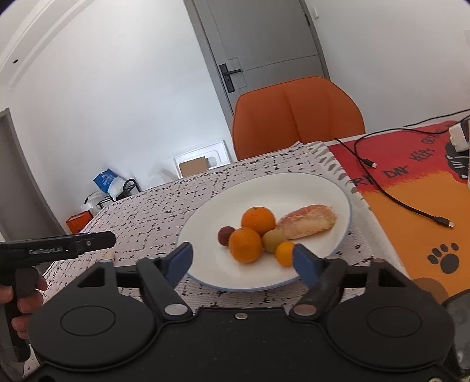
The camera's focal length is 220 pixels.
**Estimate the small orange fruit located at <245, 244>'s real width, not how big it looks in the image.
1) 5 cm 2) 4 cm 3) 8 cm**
2

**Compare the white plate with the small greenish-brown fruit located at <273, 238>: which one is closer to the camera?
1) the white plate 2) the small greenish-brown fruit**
2

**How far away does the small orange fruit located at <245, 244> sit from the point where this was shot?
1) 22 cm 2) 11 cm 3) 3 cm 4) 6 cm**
1

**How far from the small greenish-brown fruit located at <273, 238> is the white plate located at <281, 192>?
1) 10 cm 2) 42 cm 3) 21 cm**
1

